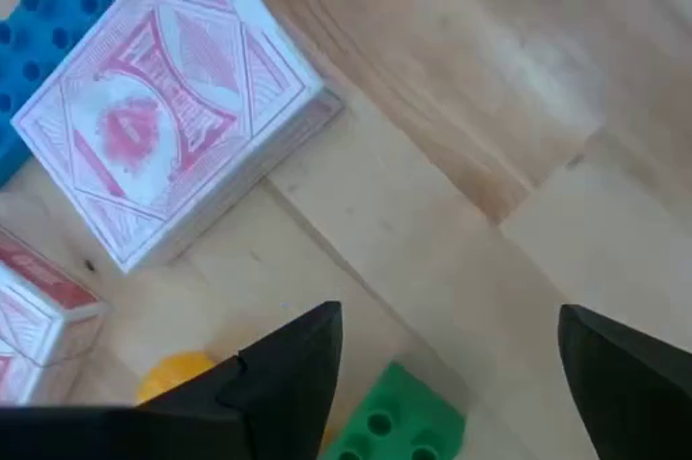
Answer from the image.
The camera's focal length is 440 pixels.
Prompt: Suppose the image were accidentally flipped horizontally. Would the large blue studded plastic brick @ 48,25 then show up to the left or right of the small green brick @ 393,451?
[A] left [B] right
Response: B

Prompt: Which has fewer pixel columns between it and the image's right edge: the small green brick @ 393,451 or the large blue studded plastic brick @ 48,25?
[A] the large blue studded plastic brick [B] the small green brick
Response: B

